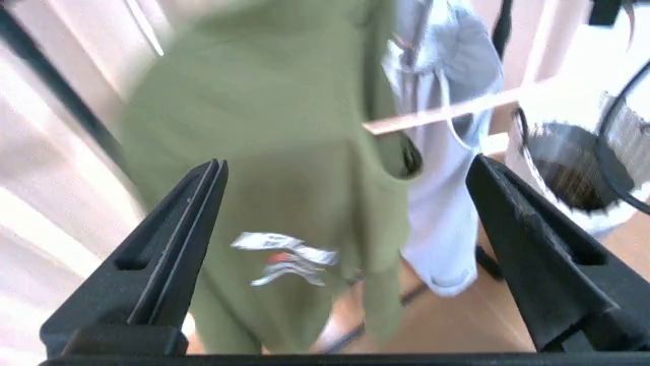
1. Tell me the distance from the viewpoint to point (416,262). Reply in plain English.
From the lens, point (416,262) is about 31in away.
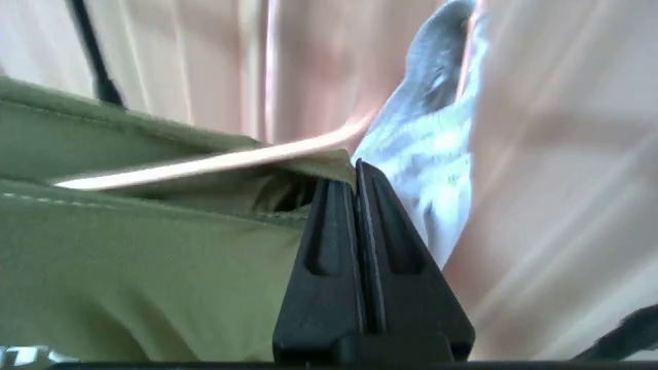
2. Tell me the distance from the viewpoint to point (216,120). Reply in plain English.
From the lens, point (216,120) is about 30in away.
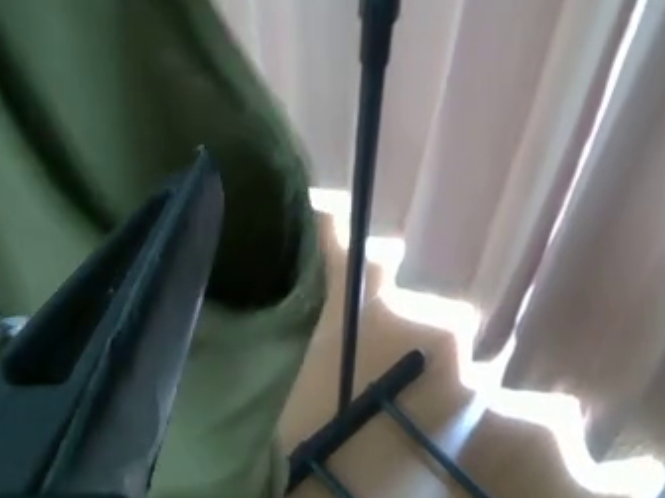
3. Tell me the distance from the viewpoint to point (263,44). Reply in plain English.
From the lens, point (263,44) is about 43in away.
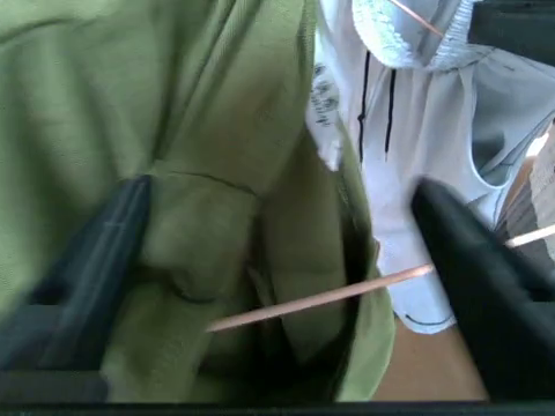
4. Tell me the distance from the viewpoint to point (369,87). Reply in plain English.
From the lens, point (369,87) is about 19in away.
